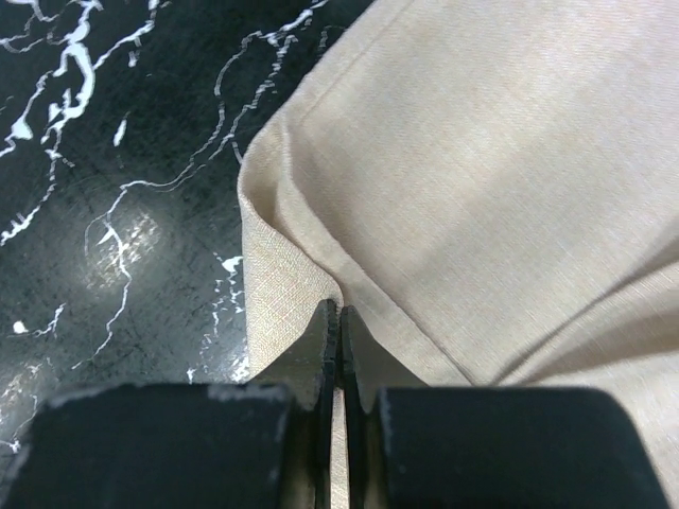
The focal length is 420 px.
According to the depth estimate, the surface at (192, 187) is 16.5 centimetres from the camera.
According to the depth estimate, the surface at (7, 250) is 17.1 centimetres from the camera.
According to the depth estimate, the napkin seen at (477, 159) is 15.9 centimetres from the camera.
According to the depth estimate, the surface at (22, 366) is 18.0 centimetres from the camera.
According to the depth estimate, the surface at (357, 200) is 15.9 centimetres from the camera.
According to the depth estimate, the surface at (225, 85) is 15.9 centimetres from the camera.
